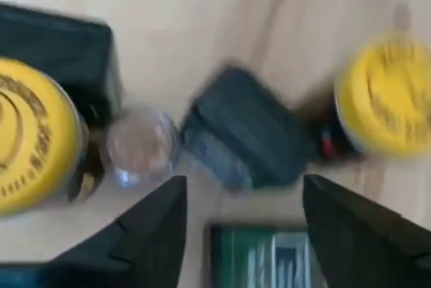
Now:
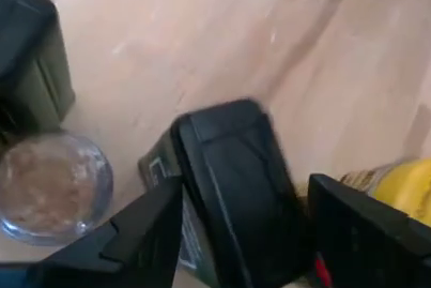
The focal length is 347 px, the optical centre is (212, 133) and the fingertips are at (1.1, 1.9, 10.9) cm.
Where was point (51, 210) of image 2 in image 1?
[149, 158]
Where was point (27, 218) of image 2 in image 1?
[136, 167]
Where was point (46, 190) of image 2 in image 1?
[141, 147]
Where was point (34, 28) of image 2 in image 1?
[103, 46]
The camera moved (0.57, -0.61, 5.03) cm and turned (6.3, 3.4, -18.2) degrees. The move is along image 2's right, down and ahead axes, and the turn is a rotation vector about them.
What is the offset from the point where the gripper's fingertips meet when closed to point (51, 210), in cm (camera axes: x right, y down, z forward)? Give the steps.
Same point in image 1: (149, 158)
Lens distortion: small
With the camera's turn undone = (149, 158) rotated by (-6.3, -3.4, 18.2) degrees = (116, 172)
Disparity in x = 116 - 51 = 65 px
Pixels from centre = 116 - 212 = -96 px
Depth = (focal length * move right - pixels from centre * move ahead) / disparity = (347 * 0.57 - (-96) * 5.03) / 65 = (197.79 - (-482.88)) / 65 = 680.67 / 65 = 10.5 cm
Right of the camera = (x - centre x) * depth / focal length = (51 - 212) * 10.5 / 347 = -4.9 cm
Down from the camera = (y - centre y) * depth / focal length = (210 - 133) * 10.5 / 347 = 2.3 cm
From the fingertips = (right, down, depth) - fingertips = (-4.9, 2.3, 10.5) - (1.1, 1.9, 10.9) = (-6.0, 0.4, -0.4) cm
Between the fingers? no
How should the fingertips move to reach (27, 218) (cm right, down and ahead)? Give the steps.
Same point in image 1: (136, 167)
Lens distortion: small
With the camera's turn undone = (136, 167) rotated by (-6.3, -3.4, 18.2) degrees = (100, 177)
Disparity in x = 100 - 27 = 73 px
Pixels from centre = 100 - 212 = -112 px
Depth = (focal length * move right - pixels from centre * move ahead) / disparity = (347 * 0.57 - (-112) * 5.03) / 73 = (197.79 - (-563.36)) / 73 = 761.15 / 73 = 10.4 cm
Right of the camera = (x - centre x) * depth / focal length = (27 - 212) * 10.4 / 347 = -5.5 cm
Down from the camera = (y - centre y) * depth / focal length = (218 - 133) * 10.4 / 347 = 2.5 cm
From the fingertips = (right, down, depth) - fingertips = (-5.5, 2.5, 10.4) - (1.1, 1.9, 10.9) = (-6.6, 0.6, -0.5) cm
Between the fingers? no
